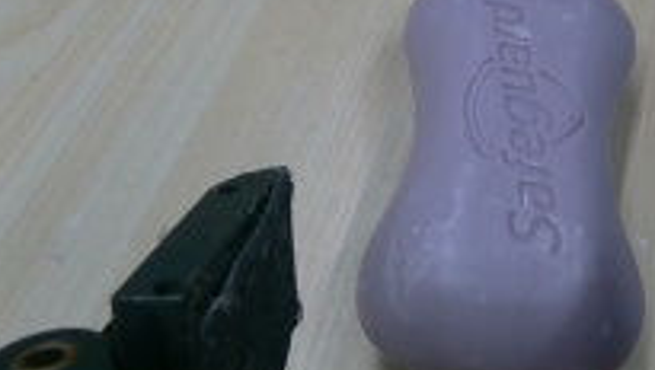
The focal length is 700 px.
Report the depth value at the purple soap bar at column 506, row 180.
It's about 12.0 cm away.
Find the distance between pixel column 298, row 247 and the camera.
It's about 15.7 cm away.
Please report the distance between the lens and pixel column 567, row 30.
13.4 cm.
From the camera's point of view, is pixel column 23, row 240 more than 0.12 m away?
yes
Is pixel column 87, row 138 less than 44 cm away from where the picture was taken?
yes
